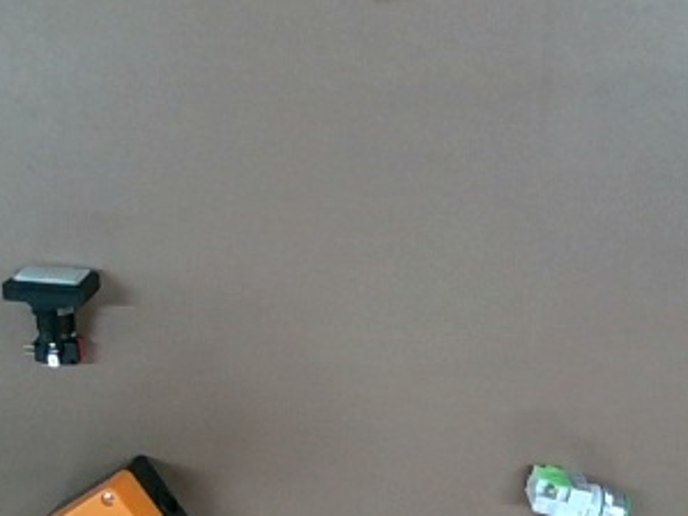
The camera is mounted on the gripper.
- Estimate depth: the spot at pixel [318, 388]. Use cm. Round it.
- ~58 cm
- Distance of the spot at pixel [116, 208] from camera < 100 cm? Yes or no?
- yes
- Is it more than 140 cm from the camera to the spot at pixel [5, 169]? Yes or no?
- no
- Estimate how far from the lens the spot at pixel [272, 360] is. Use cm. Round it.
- ~58 cm
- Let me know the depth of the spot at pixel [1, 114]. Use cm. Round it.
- ~58 cm
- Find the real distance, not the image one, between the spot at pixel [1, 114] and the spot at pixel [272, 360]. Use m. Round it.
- ~0.23 m
